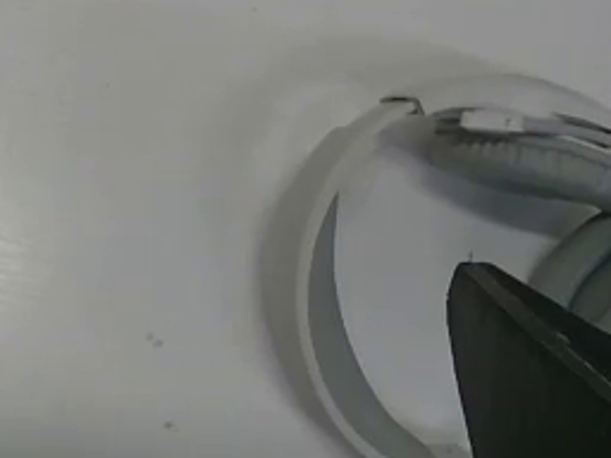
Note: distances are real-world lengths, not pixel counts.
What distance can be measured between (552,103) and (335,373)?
170 mm

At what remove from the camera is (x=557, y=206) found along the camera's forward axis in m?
0.545

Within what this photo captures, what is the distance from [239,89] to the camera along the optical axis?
18.96 inches

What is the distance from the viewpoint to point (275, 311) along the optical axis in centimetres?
47.6

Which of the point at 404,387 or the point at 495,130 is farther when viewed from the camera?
the point at 404,387

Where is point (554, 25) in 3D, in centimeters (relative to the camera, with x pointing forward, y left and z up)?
(56.1, -14.7, 12.1)

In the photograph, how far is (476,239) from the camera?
52.3 centimetres

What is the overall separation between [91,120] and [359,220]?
14.9cm

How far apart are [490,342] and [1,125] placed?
1.169ft

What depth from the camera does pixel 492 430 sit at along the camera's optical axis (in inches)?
5.03

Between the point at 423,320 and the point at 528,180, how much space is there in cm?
9.8

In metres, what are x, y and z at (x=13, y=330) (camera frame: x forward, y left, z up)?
(0.426, 0.135, -0.047)

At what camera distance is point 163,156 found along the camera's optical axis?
0.463m

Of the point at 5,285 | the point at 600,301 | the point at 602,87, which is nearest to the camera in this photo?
the point at 5,285

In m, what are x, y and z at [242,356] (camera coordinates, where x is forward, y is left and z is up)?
(0.466, 0.032, -0.062)

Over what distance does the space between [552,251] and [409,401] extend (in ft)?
0.380

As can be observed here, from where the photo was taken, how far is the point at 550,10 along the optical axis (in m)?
0.561

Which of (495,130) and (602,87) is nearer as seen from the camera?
(495,130)

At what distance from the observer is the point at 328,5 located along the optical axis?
50.6 cm

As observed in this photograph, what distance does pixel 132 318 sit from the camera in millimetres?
448

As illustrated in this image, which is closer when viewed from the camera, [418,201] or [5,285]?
[5,285]

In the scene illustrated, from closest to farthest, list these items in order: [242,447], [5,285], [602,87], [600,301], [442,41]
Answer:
1. [5,285]
2. [242,447]
3. [600,301]
4. [442,41]
5. [602,87]
